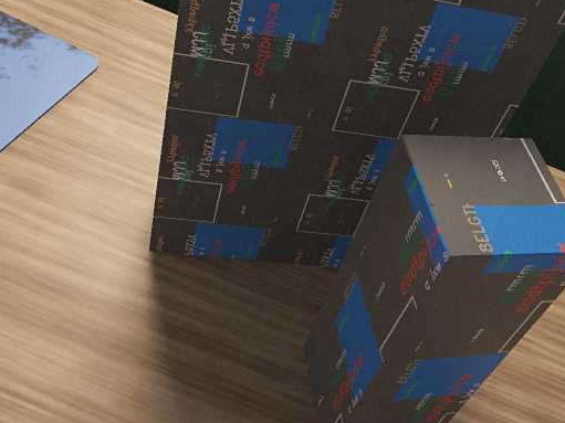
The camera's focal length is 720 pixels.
How far does the camera sit from the point at column 419, row 310 (centimeters)?
Answer: About 30.6 cm.
I'd like to know how much farther the point at column 157, row 104 is than the box @ column 348, row 33 from where the camera is. Report lengths in centimeters.
Answer: About 22.6 cm.
Measure how far the point at column 208, row 193 and the point at column 60, row 178 are from each other. Report lengths in centimeters.
Answer: About 13.0 cm.
